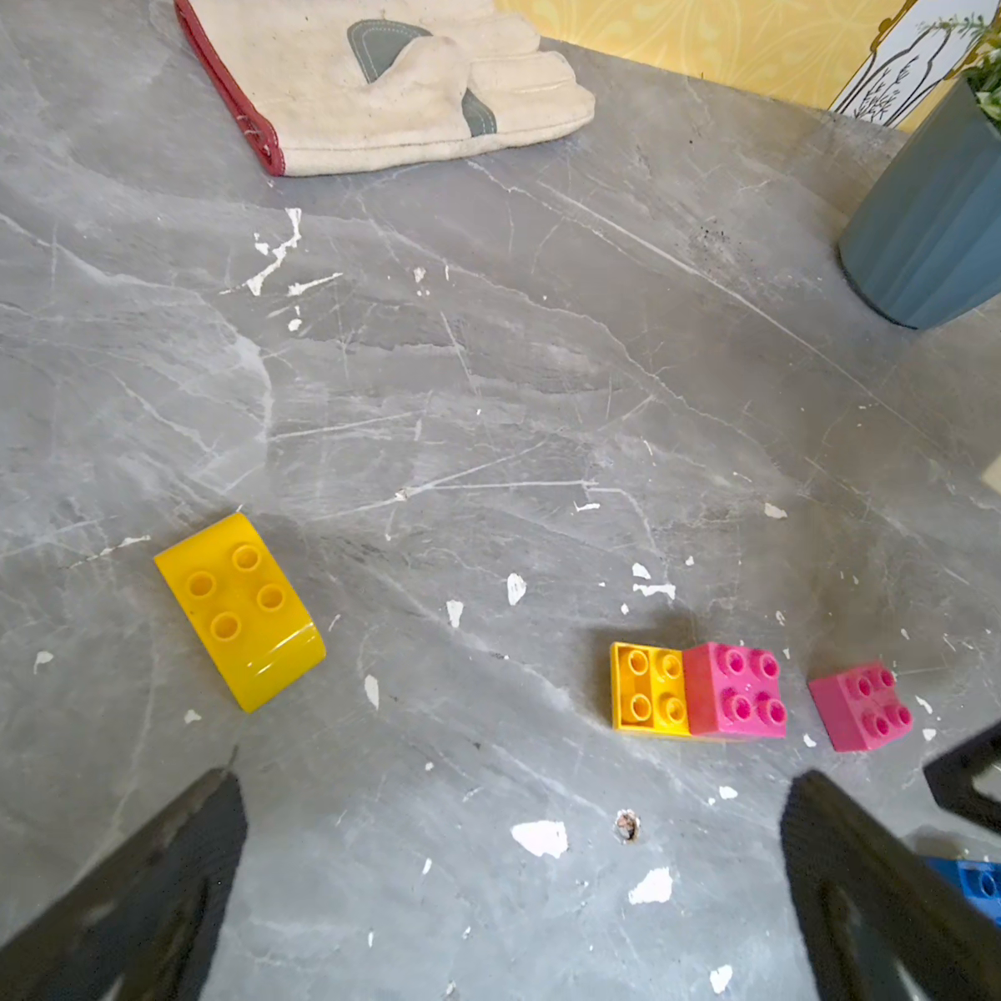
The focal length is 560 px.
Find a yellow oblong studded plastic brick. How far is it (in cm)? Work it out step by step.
Location: (253, 623)
Edges: (197, 534), (289, 684)
Apparent size = sqrt((289 - 197)^2 + (684 - 534)^2) = 176 px
Real size: about 6.0 cm
Distance = focal length * real size / apparent size = 560 * 6.0 / 176 = 19.1 cm
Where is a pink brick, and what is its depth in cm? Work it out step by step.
Location: (731, 676)
Edges: (686, 690), (779, 690)
Apparent size = 779 - 686 = 93 px
Real size: about 3.7 cm
Distance = focal length * real size / apparent size = 560 * 3.7 / 93 = 22.3 cm
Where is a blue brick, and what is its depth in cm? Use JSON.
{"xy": [987, 884], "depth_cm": 22.5}
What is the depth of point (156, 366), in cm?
23.7
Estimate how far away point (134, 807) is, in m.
0.176
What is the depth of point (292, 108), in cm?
30.8
